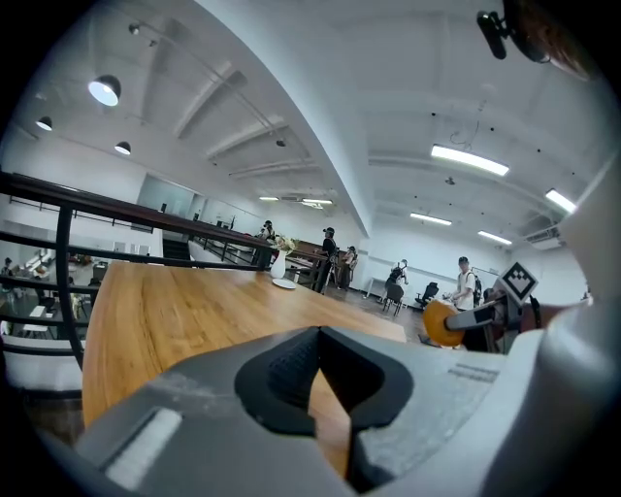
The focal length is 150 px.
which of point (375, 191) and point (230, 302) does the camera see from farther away Point (375, 191).
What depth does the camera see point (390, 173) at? 10.2 feet.
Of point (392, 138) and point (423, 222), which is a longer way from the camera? Point (423, 222).
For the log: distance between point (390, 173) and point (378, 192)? 3.3 feet.
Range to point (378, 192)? 13.5 feet.
